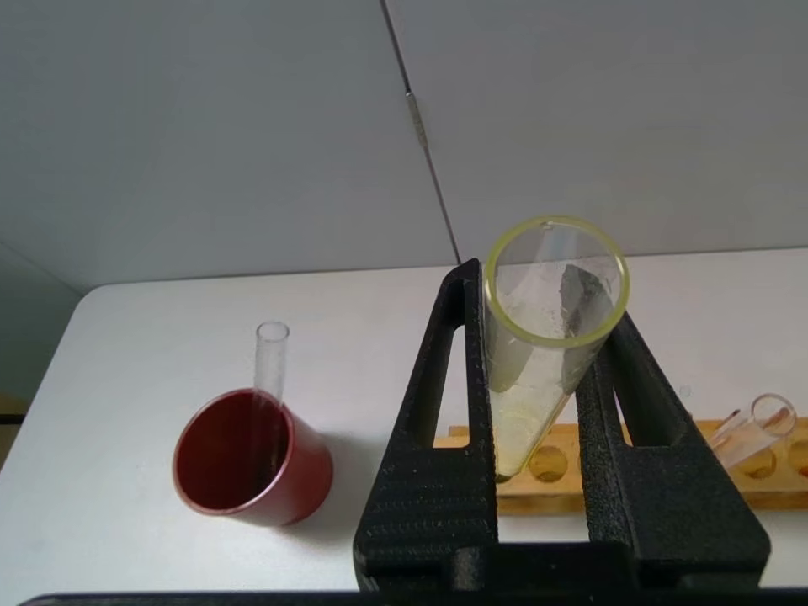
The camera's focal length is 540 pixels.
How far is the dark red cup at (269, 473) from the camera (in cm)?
38.2
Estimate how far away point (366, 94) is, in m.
0.341
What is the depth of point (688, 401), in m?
0.423
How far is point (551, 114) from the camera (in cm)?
35.2
